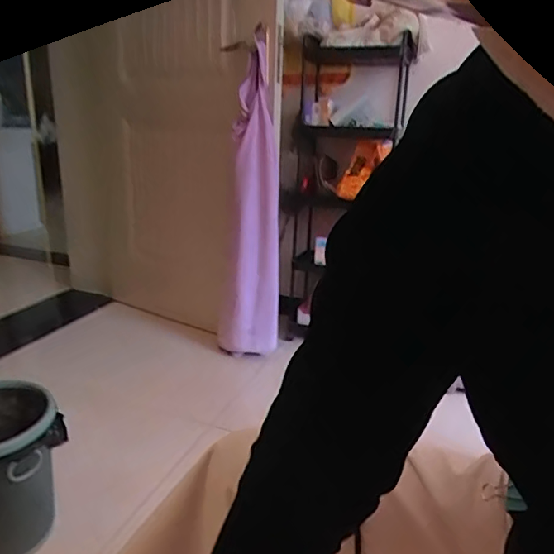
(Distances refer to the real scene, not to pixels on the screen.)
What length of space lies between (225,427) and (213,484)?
0.894m

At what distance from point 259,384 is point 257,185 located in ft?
2.001

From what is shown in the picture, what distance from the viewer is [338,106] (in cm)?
160.7

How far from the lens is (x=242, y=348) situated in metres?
1.660

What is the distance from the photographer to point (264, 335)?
1.653m

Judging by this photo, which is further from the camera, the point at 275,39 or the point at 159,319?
the point at 159,319

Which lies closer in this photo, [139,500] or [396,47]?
[139,500]

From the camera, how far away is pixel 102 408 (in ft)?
4.200

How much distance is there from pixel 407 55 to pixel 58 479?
148.3 centimetres

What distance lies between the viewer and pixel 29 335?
7.187ft

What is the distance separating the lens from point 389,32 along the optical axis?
145.3 centimetres

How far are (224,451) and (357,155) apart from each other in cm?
123.0

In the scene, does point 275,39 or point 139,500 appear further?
point 275,39

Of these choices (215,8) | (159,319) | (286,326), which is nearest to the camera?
(215,8)

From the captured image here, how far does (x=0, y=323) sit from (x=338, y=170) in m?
1.467

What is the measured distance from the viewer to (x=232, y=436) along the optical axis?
22.35 inches

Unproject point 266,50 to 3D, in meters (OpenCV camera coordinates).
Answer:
(-0.029, -0.644, 1.412)

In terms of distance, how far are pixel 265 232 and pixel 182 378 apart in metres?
0.511

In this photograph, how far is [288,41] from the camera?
5.060 ft

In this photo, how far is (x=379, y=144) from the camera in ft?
5.214

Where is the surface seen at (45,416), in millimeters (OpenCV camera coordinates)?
(-420, 253, 901)

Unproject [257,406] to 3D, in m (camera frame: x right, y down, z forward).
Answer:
(-0.058, 0.385, 1.474)

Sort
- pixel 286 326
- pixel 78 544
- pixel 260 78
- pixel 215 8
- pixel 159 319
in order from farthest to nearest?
pixel 159 319 → pixel 286 326 → pixel 215 8 → pixel 260 78 → pixel 78 544
